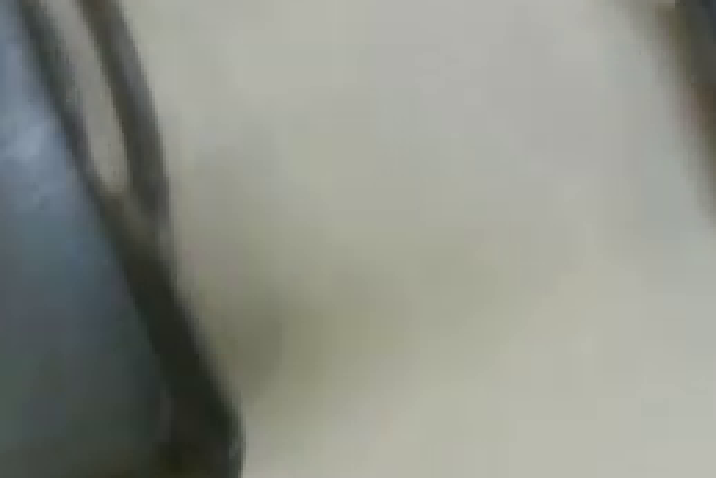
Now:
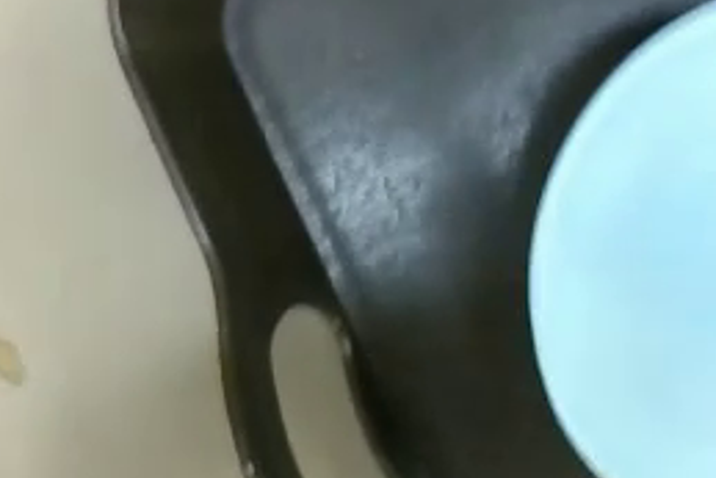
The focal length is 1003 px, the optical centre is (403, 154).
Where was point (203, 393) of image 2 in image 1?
out of view
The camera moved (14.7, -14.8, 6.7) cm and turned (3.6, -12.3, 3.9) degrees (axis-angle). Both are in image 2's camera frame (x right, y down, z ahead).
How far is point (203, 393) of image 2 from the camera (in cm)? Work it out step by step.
Match in image 1: out of view, so can't triangulate
Depth ~ 24.1 cm
